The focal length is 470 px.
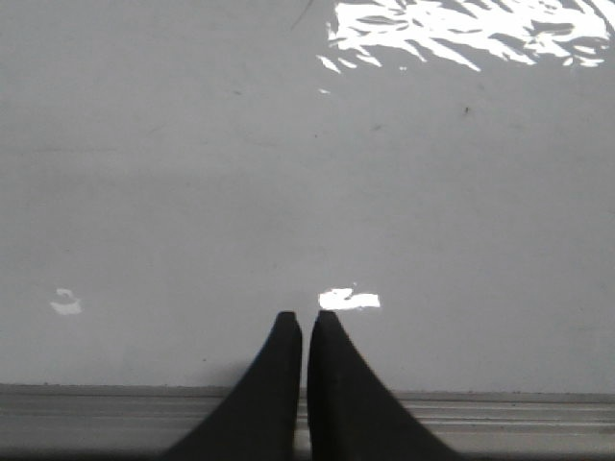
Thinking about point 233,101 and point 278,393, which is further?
point 233,101

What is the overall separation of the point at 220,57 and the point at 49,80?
5.1 centimetres

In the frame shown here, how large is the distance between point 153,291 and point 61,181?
0.140ft

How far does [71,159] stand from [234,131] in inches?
1.93

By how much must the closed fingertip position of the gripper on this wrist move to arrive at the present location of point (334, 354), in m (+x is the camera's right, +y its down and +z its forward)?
(0.006, -0.006, -0.026)

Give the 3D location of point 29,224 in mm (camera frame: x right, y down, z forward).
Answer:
(-82, 4, 141)

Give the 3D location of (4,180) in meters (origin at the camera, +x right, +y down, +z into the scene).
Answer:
(-0.090, -0.009, 0.141)

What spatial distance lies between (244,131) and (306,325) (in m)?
0.07

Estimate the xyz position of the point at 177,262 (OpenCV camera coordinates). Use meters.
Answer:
(-0.039, 0.015, 0.142)

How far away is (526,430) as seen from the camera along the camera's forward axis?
141 mm

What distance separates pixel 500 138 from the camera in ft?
0.49

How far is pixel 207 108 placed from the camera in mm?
147

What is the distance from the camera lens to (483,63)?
15.3cm

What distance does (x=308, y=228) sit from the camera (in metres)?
0.14

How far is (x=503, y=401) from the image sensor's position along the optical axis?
0.14 m

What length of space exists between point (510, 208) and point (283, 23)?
92mm

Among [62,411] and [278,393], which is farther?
[62,411]

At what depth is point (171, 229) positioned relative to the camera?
14.3 centimetres

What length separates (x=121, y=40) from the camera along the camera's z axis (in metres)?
0.15

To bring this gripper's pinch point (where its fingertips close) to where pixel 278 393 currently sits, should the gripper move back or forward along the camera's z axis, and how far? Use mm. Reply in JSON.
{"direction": "back", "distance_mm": 39}

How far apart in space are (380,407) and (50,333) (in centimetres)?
10.6

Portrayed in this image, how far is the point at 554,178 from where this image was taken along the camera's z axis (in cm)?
15.0

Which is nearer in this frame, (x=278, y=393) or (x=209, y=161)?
(x=278, y=393)

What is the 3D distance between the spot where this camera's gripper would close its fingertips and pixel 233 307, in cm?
3.2

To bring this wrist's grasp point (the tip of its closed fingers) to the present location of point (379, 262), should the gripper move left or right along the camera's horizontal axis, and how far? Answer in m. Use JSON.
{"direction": "right", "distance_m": 0.022}
